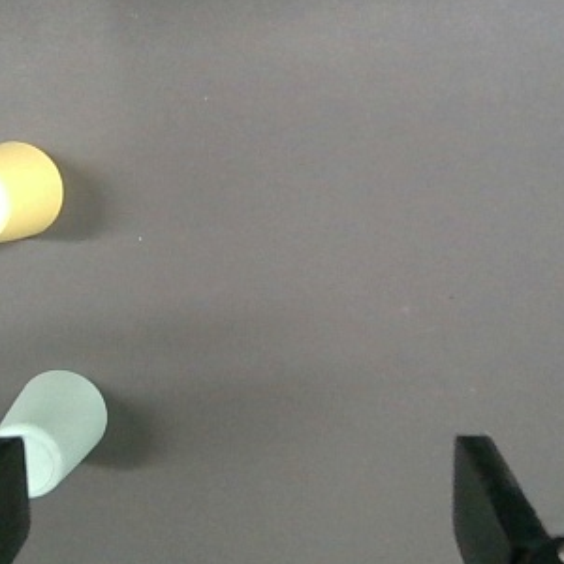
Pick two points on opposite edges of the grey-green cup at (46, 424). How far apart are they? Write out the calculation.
Actual size ≈ 6.8 cm
Edges: (19, 397), (81, 460)
Size in the image = √((81 - 19)² + (460 - 397)²) = 88 px
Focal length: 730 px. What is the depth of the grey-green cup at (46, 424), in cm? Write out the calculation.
Distance from the camera = focal length × actual size / size in the image = 730 × 6.8 / 88 = 56.4 cm
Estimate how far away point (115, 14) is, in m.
0.551
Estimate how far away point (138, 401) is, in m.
0.595
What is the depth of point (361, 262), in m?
0.572
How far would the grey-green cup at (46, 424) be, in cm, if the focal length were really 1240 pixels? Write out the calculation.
Distance from the camera = focal length × actual size / size in the image = 1240 × 6.8 / 88 = 95.8 cm
